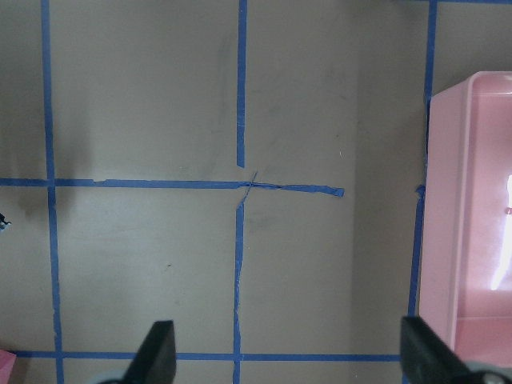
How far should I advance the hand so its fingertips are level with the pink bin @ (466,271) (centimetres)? 33.2
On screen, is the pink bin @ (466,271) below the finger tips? no
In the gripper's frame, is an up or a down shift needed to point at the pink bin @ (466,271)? down
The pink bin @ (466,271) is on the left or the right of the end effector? right
